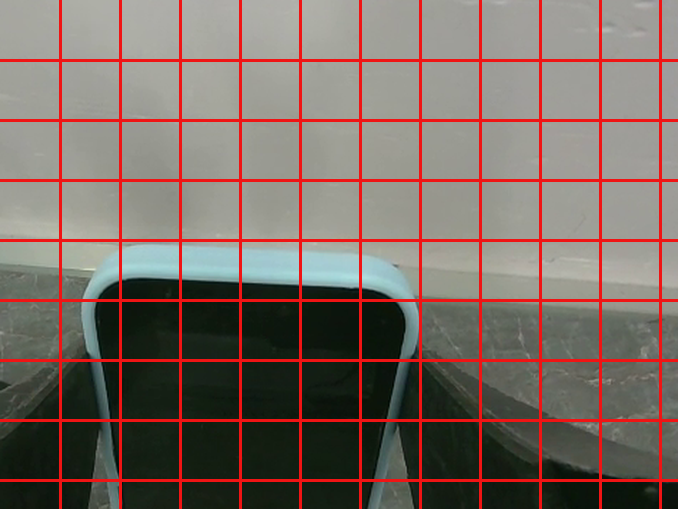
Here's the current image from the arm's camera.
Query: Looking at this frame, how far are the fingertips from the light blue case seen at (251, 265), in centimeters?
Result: 3.4 centimetres
